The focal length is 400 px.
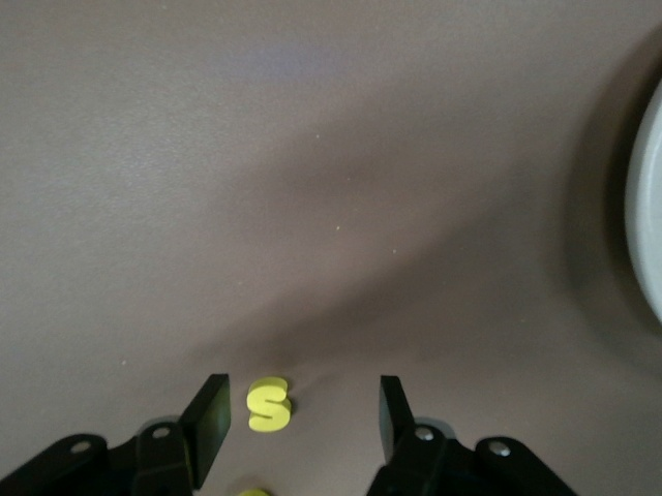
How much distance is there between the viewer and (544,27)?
0.166 metres

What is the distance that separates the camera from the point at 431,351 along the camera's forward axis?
0.195 m

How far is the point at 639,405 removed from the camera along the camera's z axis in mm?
210

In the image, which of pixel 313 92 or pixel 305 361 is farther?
pixel 305 361

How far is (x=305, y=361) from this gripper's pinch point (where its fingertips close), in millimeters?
28

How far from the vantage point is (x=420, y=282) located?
0.187 meters

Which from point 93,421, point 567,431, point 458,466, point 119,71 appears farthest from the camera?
point 567,431

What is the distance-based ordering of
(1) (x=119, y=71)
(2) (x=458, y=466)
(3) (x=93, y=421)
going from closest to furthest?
(2) (x=458, y=466)
(1) (x=119, y=71)
(3) (x=93, y=421)

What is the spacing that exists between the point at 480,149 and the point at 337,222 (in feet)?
0.231

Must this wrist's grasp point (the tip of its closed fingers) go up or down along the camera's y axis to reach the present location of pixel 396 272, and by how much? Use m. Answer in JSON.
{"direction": "up", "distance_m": 0.049}

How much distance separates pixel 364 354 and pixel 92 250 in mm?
132

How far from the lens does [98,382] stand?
0.614 feet

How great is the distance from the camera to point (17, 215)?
0.169 meters

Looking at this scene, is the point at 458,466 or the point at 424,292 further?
the point at 424,292

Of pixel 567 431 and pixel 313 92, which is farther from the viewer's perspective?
pixel 567 431

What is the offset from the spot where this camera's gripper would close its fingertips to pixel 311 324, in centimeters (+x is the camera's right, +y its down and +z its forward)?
(0.1, -2.4, 2.4)

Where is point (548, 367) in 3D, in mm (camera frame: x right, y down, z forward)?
(109, 60, 201)

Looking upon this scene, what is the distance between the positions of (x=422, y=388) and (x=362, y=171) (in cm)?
11.1

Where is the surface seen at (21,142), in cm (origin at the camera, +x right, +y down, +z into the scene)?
(-12.8, -4.4, 16.3)

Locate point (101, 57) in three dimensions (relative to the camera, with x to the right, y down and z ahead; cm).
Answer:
(-9.2, -7.7, 15.8)

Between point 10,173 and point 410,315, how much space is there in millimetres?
184

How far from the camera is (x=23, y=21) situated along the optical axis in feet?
0.505

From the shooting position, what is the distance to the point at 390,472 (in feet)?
0.298

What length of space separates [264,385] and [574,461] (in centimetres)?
17.4

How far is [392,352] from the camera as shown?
0.194m

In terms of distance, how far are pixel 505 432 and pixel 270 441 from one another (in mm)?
122

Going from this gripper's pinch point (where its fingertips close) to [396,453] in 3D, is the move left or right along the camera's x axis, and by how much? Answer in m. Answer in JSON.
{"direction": "right", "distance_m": 0.027}
